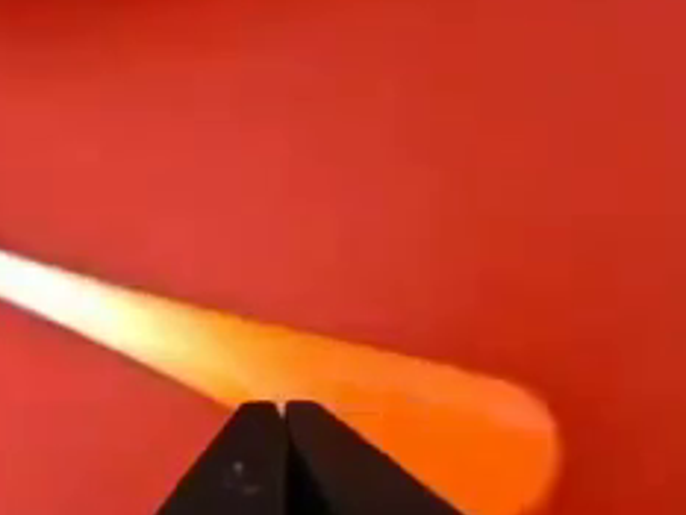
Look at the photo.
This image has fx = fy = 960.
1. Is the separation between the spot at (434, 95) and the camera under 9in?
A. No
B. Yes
B. Yes
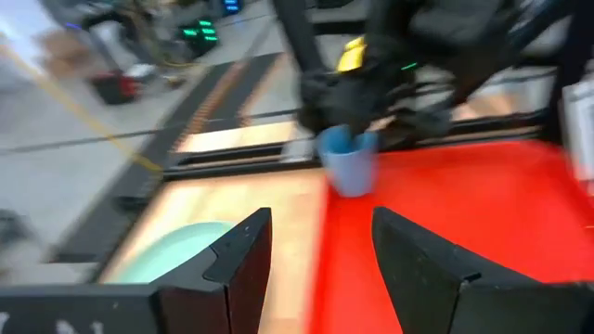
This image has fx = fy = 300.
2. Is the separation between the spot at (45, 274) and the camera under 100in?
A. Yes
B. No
A. Yes
